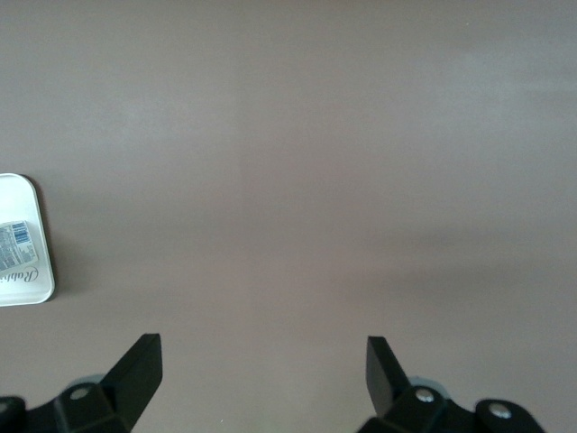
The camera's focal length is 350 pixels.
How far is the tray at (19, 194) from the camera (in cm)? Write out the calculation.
Actual span ≈ 21.8 cm
Edges: (27, 178), (27, 304)
Span in the image = 304 − 178 = 126 px
Distance = focal length × actual span ÷ span in the image = 350 × 21.8 ÷ 126 = 60.6 cm
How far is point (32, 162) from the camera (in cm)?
56.2
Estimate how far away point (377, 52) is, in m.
0.53
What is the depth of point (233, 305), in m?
0.60
